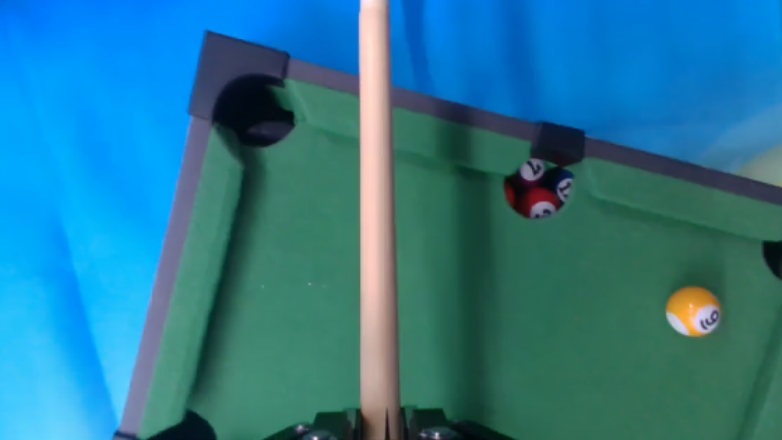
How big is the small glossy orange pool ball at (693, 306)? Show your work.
Physical size ~ 2.5 cm
Endpoints: (693, 287), (693, 337)
Size in the image = 337 - 287 = 50 px
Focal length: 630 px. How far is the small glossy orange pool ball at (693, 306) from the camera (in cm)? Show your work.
Depth = focal length * physical size / size in the image = 630 * 2.5 / 50 = 31.5 cm
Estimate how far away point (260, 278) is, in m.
0.319
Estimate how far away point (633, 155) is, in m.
0.311
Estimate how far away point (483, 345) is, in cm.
33.4
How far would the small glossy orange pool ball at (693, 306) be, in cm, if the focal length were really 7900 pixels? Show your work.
Depth = focal length * physical size / size in the image = 7900 * 2.5 / 50 = 395.0 cm
